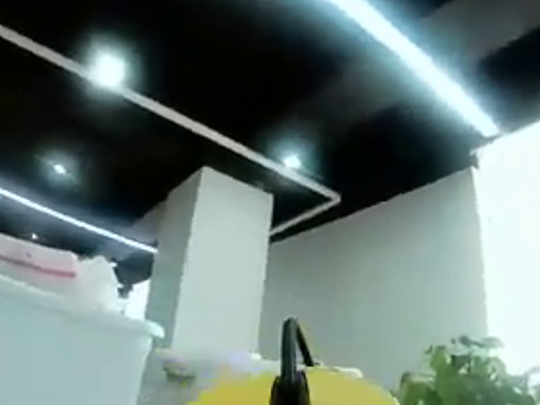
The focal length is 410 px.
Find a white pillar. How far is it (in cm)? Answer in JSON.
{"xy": [208, 281], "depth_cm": 297.4}
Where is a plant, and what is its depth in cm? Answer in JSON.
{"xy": [464, 386], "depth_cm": 81.6}
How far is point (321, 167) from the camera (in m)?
3.686
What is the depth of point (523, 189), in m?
2.635
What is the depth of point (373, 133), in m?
3.243
